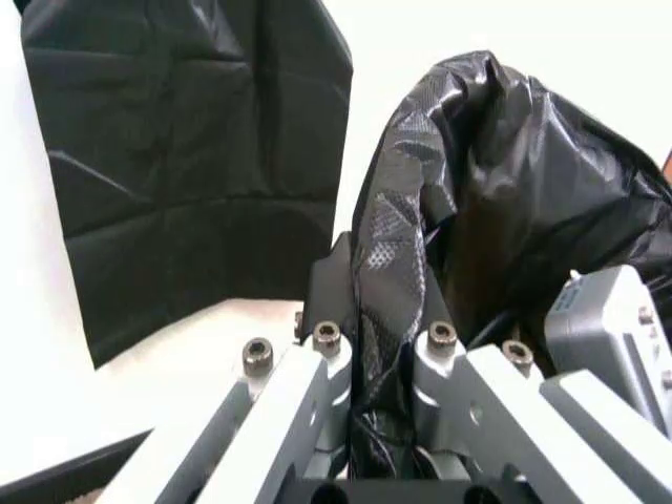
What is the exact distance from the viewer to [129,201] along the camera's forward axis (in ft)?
1.102

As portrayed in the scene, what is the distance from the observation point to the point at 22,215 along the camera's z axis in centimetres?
32.5

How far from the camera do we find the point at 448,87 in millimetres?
141

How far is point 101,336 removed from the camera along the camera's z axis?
1.176 feet

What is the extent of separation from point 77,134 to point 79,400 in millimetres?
273

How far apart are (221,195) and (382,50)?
10.30 inches

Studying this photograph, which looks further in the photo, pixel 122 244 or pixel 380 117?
pixel 380 117

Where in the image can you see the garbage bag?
(505,179)

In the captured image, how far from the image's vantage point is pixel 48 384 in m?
0.396

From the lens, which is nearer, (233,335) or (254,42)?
(254,42)

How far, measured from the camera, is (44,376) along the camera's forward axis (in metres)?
0.390

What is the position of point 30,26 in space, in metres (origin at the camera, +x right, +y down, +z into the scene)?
(-0.228, -0.127, 0.253)

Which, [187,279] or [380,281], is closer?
[380,281]

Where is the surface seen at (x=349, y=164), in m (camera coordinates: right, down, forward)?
(0.022, -0.100, 0.509)

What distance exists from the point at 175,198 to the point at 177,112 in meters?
0.069

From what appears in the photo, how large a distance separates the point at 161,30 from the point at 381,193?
0.289 metres

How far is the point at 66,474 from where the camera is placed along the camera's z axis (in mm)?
446

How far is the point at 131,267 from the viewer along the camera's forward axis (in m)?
0.359
